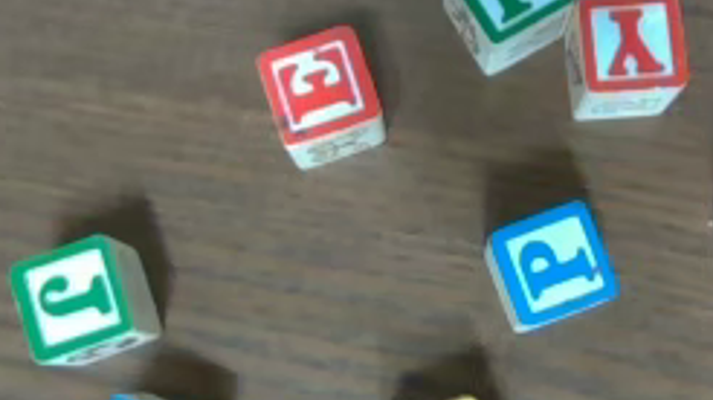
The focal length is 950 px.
**Distance from the red-framed cube at (317, 76) to the blue-framed cube at (549, 256)?**
3.4 inches

**open gripper how much for the blue-framed cube at (549, 256)?**
1.3 inches

**What gripper opening do I need for the red-framed cube at (317, 76)?**
1.2 inches

